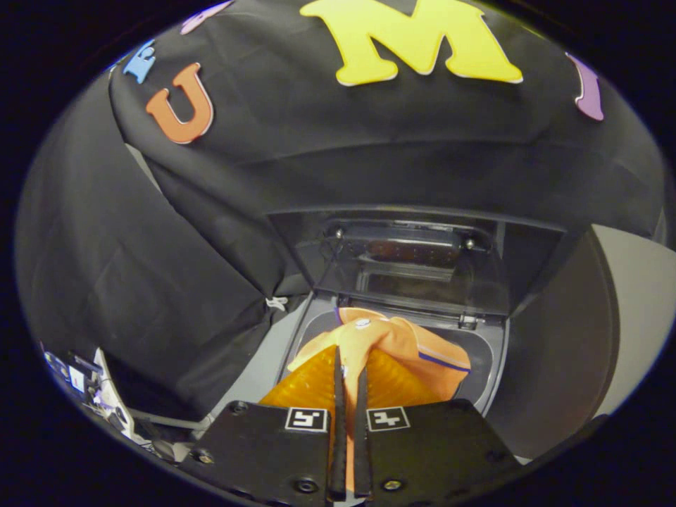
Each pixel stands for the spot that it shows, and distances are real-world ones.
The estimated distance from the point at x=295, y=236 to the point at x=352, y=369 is 25 cm.
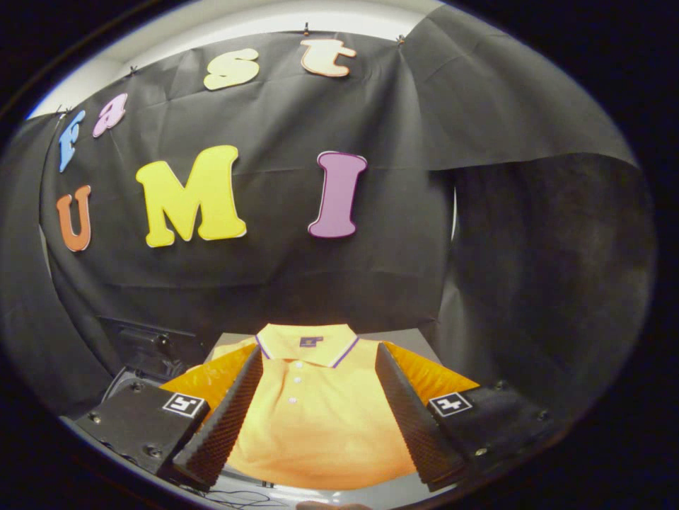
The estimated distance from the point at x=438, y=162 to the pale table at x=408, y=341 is 52 cm.
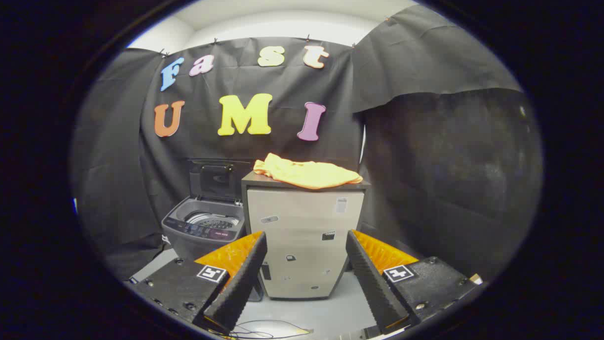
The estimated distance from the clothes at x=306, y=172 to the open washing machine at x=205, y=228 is 46 cm.
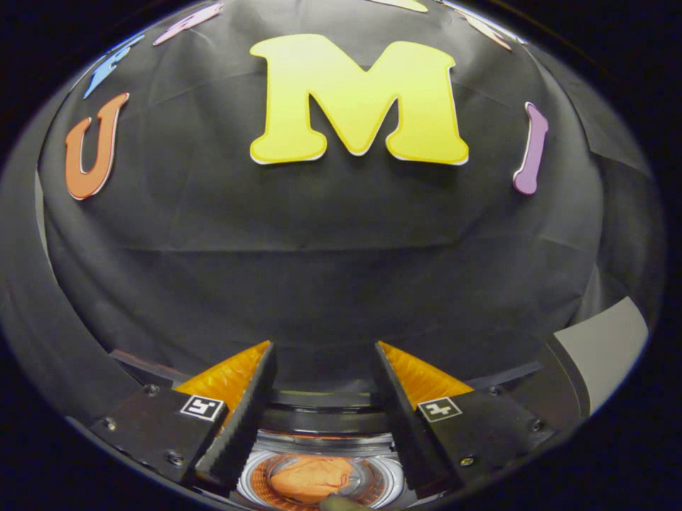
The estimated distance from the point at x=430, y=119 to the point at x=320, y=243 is 33 cm.
